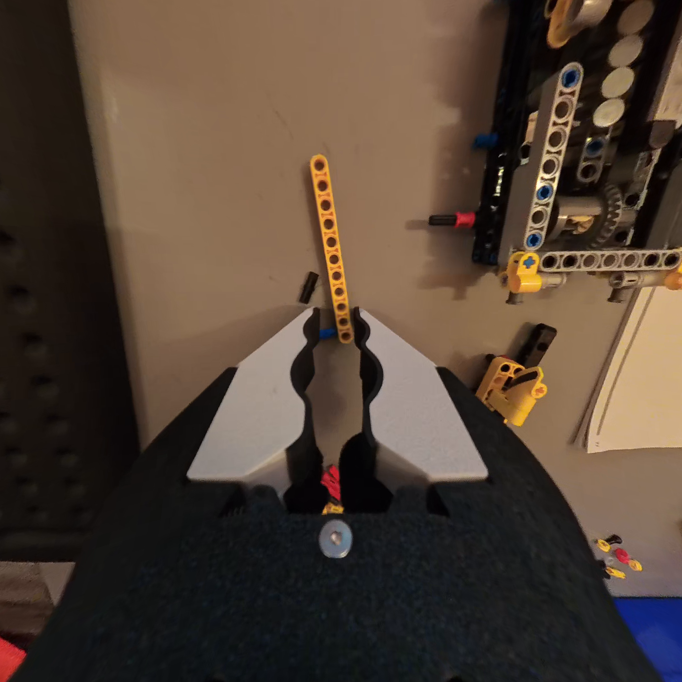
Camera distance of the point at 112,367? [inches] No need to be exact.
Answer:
It's about 6 in away.
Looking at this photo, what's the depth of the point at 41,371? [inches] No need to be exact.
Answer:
Somewhere near 5 in.
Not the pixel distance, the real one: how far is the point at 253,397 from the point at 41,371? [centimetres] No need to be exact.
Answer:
I'd say 13 cm.
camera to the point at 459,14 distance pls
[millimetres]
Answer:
Estimated at 115 mm.
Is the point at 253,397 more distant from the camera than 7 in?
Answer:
nope
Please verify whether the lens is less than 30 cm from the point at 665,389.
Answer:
yep
